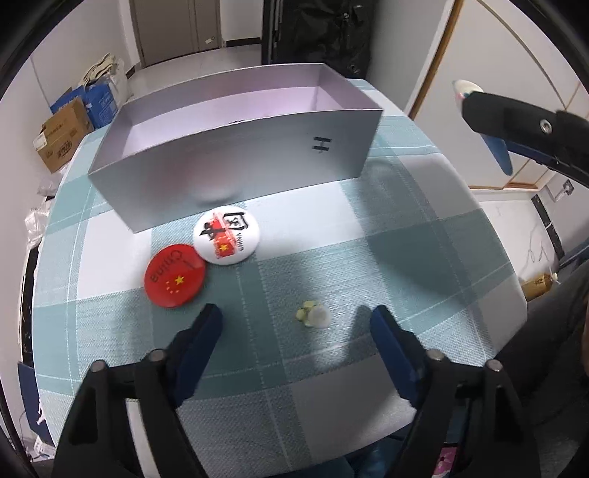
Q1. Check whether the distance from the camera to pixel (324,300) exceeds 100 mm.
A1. Yes.

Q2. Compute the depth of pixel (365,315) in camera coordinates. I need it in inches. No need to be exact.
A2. 5 in.

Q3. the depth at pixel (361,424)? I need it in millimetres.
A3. 88 mm.

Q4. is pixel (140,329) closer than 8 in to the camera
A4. Yes.

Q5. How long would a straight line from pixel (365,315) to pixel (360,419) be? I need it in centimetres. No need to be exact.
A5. 6 cm.

